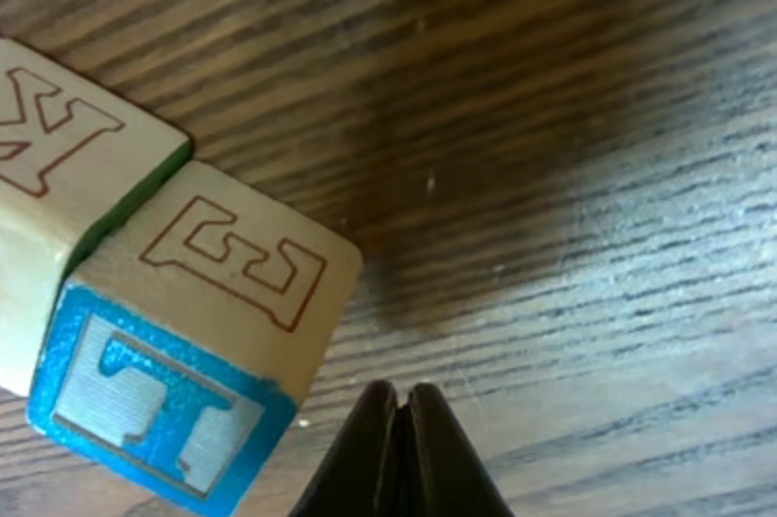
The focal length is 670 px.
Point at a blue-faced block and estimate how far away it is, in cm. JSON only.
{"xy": [201, 302], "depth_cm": 8.2}
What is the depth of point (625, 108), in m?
0.09
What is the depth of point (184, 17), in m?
0.09
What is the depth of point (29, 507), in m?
0.16
